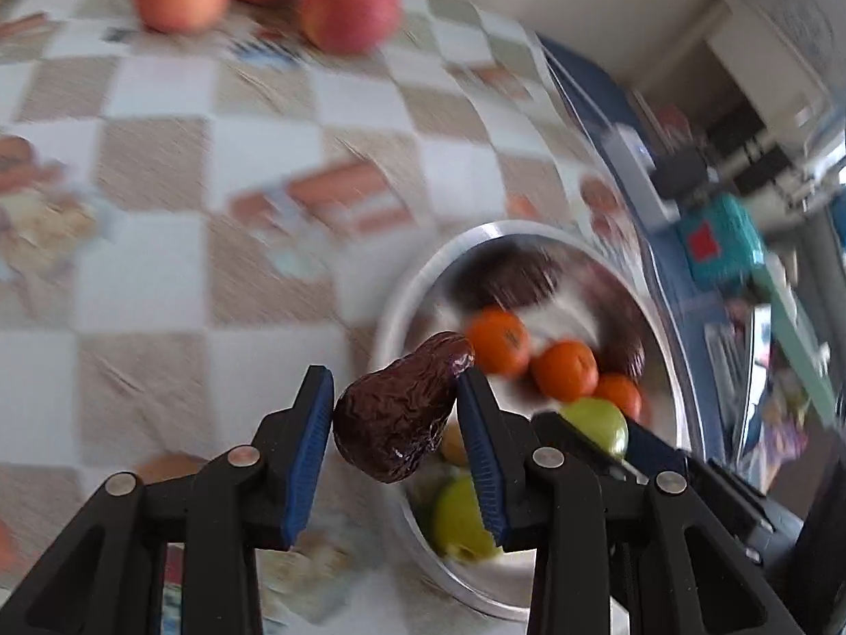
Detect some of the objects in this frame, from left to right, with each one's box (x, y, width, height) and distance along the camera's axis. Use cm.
- metal bowl: [371, 221, 319, 399]; 27.7 cm
- green apple: [429, 474, 73, 88]; 15.4 cm
- orange fruit: [466, 309, 65, 70]; 20.9 cm
- orange fruit: [531, 340, 67, 63]; 21.8 cm
- white power strip: [600, 124, 80, 107]; 39.6 cm
- teal box: [677, 194, 88, 93]; 36.1 cm

